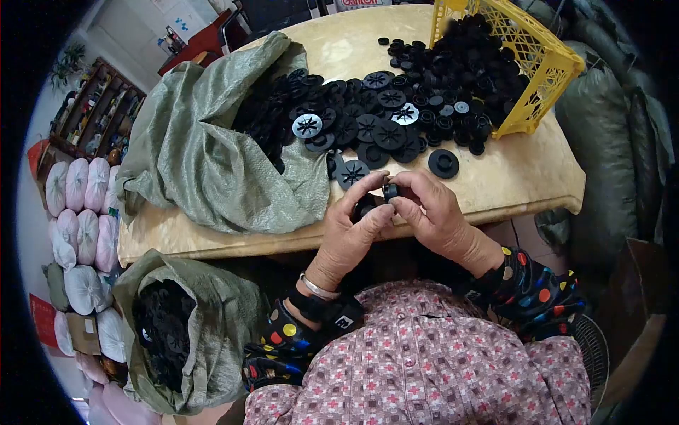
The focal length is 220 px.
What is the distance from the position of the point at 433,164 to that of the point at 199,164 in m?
0.472

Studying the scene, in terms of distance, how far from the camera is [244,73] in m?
0.343

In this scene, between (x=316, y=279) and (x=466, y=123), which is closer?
(x=316, y=279)

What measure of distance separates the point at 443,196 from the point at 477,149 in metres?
0.180

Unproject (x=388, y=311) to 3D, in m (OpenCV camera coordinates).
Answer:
(0.058, 0.141, 0.305)

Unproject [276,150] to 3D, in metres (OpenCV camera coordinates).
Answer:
(-0.140, -0.129, 0.383)

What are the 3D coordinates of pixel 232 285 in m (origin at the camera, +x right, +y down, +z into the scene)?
(-0.240, 0.136, 0.382)

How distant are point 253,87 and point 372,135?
369 mm

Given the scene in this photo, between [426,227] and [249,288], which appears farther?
[249,288]

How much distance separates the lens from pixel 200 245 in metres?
0.390

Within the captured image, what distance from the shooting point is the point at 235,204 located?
32.1cm

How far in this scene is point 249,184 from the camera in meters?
0.322

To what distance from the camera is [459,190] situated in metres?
0.313

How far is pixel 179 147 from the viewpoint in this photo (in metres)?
0.398

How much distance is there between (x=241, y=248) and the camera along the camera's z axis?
1.204 ft

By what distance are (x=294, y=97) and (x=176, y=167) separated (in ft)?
1.065

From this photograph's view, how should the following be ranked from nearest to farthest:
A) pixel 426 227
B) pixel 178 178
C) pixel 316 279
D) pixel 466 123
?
pixel 426 227, pixel 316 279, pixel 466 123, pixel 178 178

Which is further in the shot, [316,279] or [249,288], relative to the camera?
[249,288]

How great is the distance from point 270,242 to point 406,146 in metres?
0.274

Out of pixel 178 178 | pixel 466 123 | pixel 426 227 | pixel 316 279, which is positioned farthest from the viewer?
pixel 178 178

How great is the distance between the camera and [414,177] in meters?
0.227

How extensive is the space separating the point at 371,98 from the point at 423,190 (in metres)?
0.225

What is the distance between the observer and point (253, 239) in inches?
14.12
